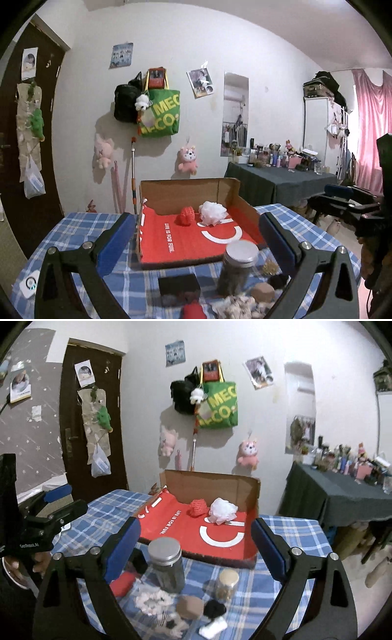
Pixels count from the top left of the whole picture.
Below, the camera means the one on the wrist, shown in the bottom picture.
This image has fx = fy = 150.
Length of the straight line joining the red knit ball at x=197, y=507 and the point at x=137, y=366? Answer in mm. No need to be exact.
Somewhere around 1682 millimetres.

Camera distance of the table at x=263, y=585? Answer in mm. No need to be exact.
About 246 millimetres from the camera.

How far into the scene is the red knit ball at x=197, y=507, counting from the camera? Answer in mm. No need to be exact.
Depth: 490 millimetres.

Checking: how far is the red box at x=220, y=542 from the table at x=263, y=585? Answer in mm. No need to be exact.
That's roughly 179 millimetres.

Does the red box at x=220, y=542 sit beyond the 600 millimetres mark from the camera? Return a boolean.
false

At what distance from the camera does the point at x=105, y=441 appear? Answer in mm. No need to be exact.
Estimated at 1372 millimetres.

